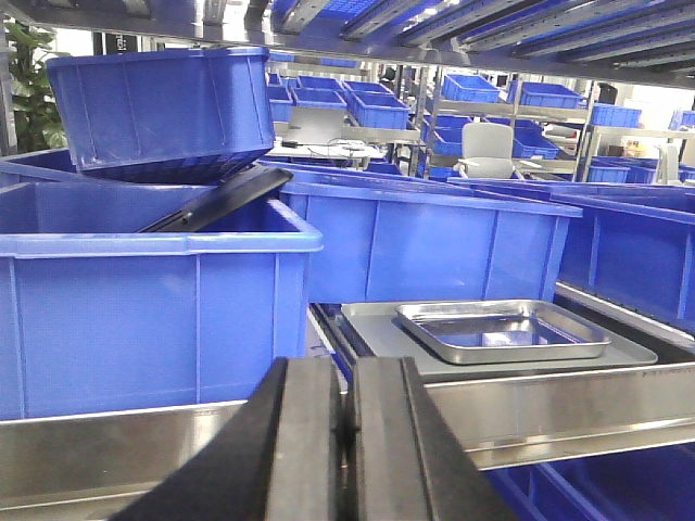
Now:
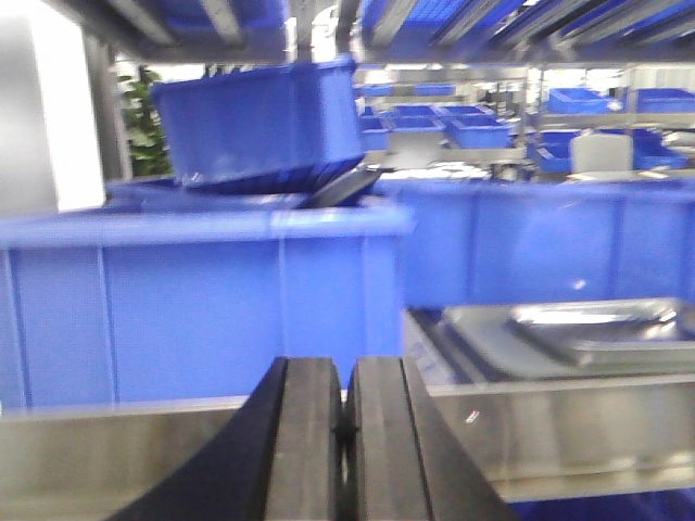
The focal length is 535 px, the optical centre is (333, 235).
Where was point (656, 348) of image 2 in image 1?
[513, 347]
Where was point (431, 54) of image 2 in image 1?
[341, 45]
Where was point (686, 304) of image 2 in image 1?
[542, 303]
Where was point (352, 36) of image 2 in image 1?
[264, 17]
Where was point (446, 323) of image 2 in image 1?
[344, 318]
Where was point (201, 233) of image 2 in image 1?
[118, 248]
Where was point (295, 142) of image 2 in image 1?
[204, 128]
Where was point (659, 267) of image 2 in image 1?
[524, 269]
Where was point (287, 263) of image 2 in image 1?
[202, 274]
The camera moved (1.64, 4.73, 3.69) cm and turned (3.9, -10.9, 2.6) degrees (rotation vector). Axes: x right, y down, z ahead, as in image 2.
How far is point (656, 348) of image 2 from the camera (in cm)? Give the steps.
Same point in image 1: (513, 347)
Lens distortion: small
Without the rotation = (513, 347) rotated by (-3.9, 10.9, -2.6) degrees = (647, 386)
Parallax in y = 386 − 348 = 38 px
Pixels from centre = 386 − 235 = 151 px
Depth = (focal length × move down − pixels from centre × move ahead) / parallax = (535 × 4.73 − 151 × 3.69) / 38 = (2530.55 − 557.19) / 38 = 1973.36 / 38 = 51.9 cm
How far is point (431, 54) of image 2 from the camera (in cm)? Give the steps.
Same point in image 1: (341, 45)
Lens distortion: small
Without the rotation = (341, 45) rotated by (-3.9, 10.9, -2.6) degrees = (435, 79)
Parallax in y = 79 − 54 = 25 px
Pixels from centre = 79 − 235 = -156 px
Depth = (focal length × move down − pixels from centre × move ahead) / parallax = (535 × 4.73 − (-156) × 3.69) / 25 = (2530.55 − (-575.64)) / 25 = 3106.19 / 25 = 124.2 cm
